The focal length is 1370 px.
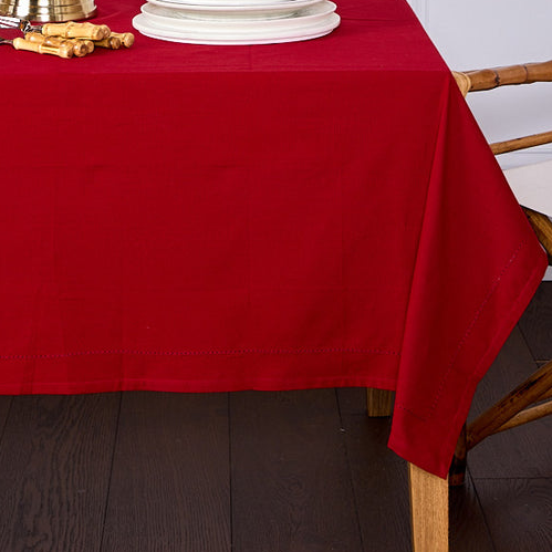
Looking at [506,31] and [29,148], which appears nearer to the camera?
[29,148]

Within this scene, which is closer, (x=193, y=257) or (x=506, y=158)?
(x=193, y=257)

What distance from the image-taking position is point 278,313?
1712 mm

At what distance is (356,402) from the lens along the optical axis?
8.47 feet

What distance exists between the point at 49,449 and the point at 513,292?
3.44ft

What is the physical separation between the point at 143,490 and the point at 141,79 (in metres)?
0.87

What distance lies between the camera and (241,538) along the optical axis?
212 centimetres

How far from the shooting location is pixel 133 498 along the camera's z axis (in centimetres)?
226

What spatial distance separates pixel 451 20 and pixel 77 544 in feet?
5.17

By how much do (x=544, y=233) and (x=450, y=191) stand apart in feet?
1.55

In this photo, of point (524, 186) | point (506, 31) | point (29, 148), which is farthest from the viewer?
point (506, 31)

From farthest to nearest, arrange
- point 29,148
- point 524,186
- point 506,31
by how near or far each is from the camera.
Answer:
point 506,31 → point 524,186 → point 29,148

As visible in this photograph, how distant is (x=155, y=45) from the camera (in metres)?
1.80

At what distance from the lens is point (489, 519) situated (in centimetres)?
217

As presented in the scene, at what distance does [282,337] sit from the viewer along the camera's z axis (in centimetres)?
172

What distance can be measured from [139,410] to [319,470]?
418 millimetres

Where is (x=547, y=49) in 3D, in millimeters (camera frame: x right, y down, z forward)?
(632, -528, 3147)

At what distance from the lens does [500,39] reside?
3.14m

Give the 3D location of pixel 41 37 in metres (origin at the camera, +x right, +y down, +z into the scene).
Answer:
(-0.30, -0.31, 1.77)

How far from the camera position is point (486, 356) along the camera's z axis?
1698mm

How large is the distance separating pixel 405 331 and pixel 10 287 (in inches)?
19.1

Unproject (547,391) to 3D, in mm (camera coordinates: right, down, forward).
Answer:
(420, 178, 2123)
